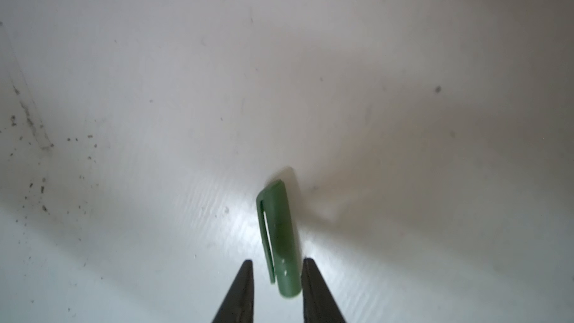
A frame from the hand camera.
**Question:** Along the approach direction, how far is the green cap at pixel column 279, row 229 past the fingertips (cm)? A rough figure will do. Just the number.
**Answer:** 2

